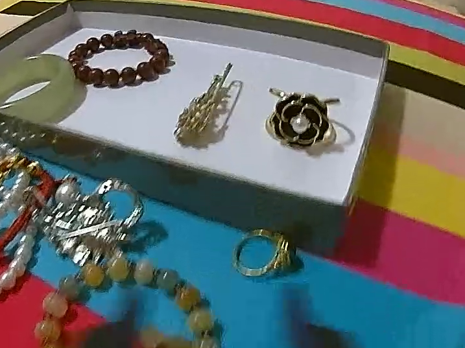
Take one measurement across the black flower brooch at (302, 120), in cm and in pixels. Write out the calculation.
Real size ≈ 3.3 cm
Edges: (269, 116), (331, 124)
Size in the image = sqrt((331 - 269)^2 + (124 - 116)^2) = 63 px
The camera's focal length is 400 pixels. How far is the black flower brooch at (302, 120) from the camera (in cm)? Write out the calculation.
Distance from the camera = focal length * real size / size in the image = 400 * 3.3 / 63 = 21.0 cm
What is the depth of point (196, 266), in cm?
16.5
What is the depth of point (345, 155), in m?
0.21
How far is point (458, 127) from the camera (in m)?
0.23
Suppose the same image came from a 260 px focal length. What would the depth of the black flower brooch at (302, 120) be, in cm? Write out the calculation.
Distance from the camera = focal length * real size / size in the image = 260 * 3.3 / 63 = 13.6 cm
